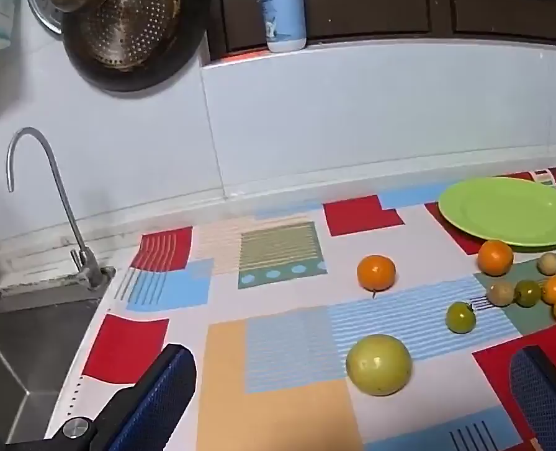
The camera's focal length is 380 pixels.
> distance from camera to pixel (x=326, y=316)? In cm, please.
37.3 centimeters
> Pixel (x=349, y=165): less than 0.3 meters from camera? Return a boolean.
False
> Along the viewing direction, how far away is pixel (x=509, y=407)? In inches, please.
8.9 inches
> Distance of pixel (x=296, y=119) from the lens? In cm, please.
54.9 centimeters
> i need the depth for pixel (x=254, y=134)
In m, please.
0.558 meters
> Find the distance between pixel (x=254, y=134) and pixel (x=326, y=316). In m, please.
0.304 meters
